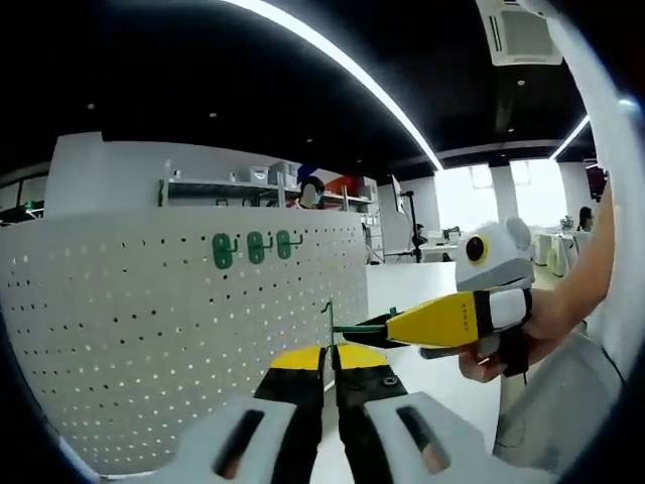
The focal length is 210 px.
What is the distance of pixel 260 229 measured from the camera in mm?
295

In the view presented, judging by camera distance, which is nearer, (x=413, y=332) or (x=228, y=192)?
(x=413, y=332)

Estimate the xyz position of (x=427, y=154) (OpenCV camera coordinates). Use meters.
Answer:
(2.156, -1.926, 3.825)

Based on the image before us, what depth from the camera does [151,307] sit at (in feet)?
0.56

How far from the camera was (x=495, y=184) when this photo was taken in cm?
409.7

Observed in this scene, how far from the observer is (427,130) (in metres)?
3.37

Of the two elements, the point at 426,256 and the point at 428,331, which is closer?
the point at 428,331

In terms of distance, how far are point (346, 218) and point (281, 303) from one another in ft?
0.78

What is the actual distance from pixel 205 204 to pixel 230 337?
8.595ft

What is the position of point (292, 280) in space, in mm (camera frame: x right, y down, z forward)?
(-52, 55, 337)

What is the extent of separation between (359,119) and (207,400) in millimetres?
3675

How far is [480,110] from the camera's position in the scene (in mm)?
2482

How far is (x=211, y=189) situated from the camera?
2174 millimetres

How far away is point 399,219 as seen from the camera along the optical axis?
5323mm

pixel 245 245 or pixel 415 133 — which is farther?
pixel 415 133

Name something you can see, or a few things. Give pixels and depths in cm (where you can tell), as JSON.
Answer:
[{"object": "white perforated mounting plate", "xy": [171, 333], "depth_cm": 18.5}, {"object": "green hook", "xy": [332, 327]}, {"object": "white table", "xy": [423, 277]}]

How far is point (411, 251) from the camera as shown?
218.2 cm

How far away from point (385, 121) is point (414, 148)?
4.832ft
